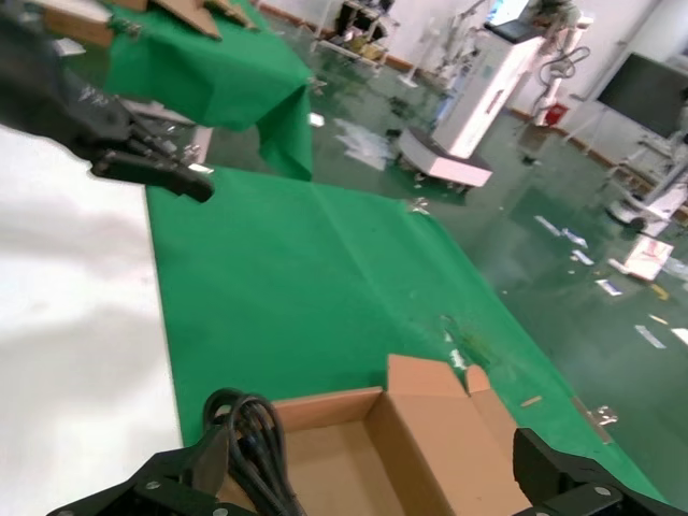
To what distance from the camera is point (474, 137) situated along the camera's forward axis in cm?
298.2

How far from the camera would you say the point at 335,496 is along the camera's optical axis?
379 mm

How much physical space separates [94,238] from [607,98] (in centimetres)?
673.3

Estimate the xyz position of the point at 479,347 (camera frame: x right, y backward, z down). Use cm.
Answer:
(20.5, -64.5, 13.4)

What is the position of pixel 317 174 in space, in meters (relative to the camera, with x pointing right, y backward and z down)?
(-0.174, -2.565, -0.523)

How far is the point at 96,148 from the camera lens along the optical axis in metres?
0.33

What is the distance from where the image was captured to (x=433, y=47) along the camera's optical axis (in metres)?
5.42

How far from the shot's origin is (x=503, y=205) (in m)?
3.54

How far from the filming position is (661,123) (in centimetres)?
511.0

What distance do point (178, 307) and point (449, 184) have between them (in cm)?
315.3

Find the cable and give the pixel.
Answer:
(253, 447)

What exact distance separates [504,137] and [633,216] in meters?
1.71

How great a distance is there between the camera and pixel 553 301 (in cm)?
261.4

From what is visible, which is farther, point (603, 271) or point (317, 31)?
point (317, 31)

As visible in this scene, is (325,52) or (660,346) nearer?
(660,346)

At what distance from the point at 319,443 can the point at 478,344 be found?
335 mm

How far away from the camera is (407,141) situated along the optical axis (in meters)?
3.11

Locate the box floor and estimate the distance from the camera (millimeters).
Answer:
(335,464), 401 millimeters

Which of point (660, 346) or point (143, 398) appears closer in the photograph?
point (143, 398)
